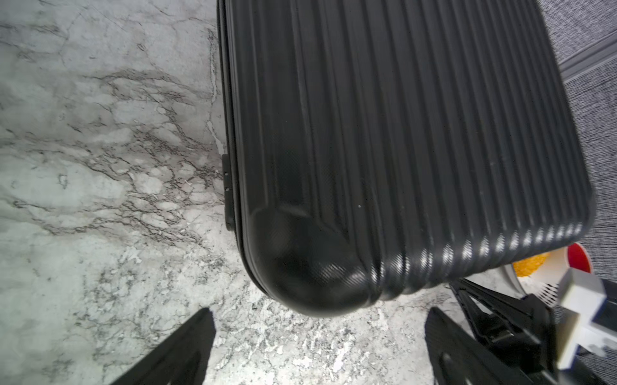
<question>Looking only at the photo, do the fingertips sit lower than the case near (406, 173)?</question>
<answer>yes</answer>
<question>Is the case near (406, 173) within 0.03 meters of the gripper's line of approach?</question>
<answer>no</answer>
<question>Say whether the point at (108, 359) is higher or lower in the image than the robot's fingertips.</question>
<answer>lower</answer>
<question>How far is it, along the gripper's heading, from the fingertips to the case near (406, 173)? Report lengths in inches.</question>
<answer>2.6</answer>
